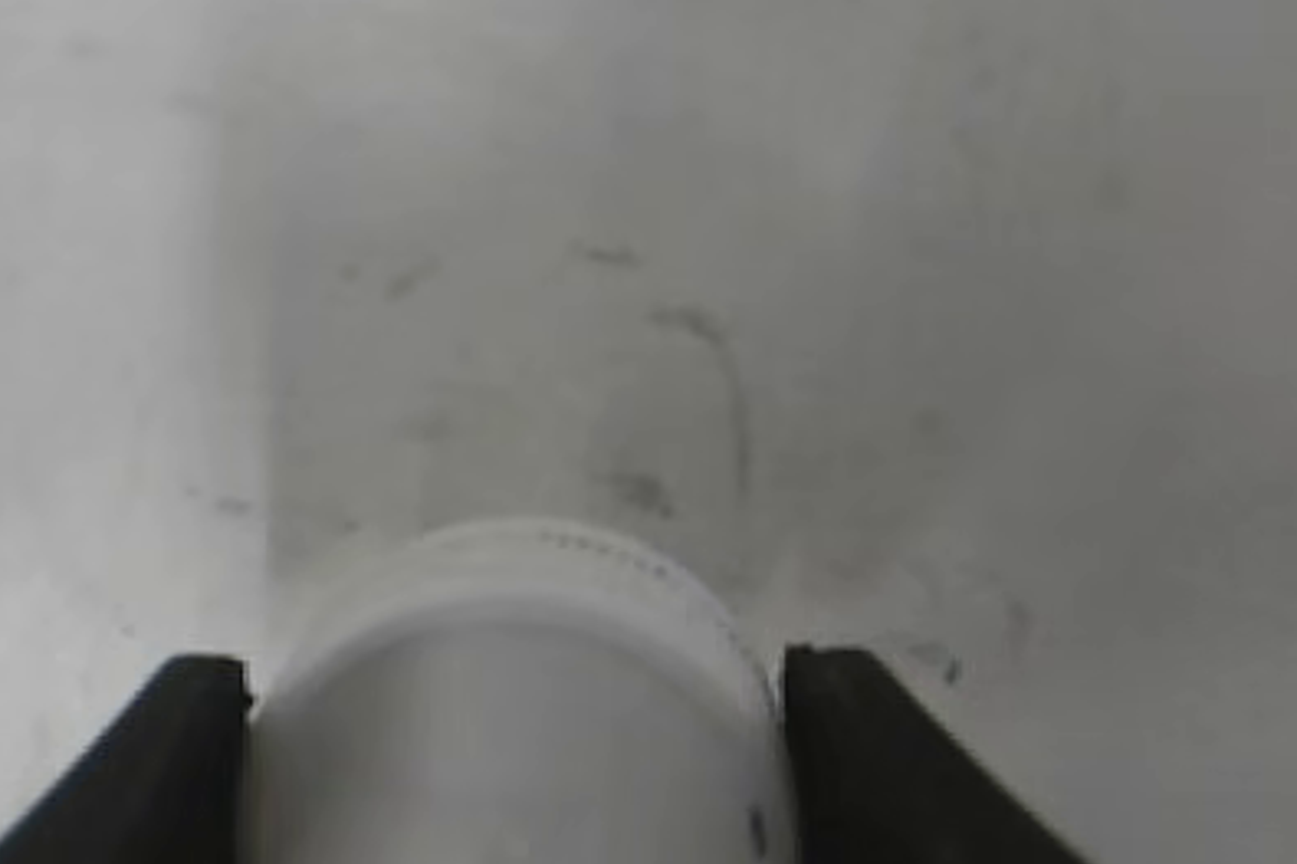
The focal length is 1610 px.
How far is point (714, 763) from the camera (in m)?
0.108
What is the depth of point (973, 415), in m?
0.128
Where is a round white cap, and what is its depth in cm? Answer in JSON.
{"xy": [520, 816], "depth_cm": 10.8}
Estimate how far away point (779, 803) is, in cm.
10.9
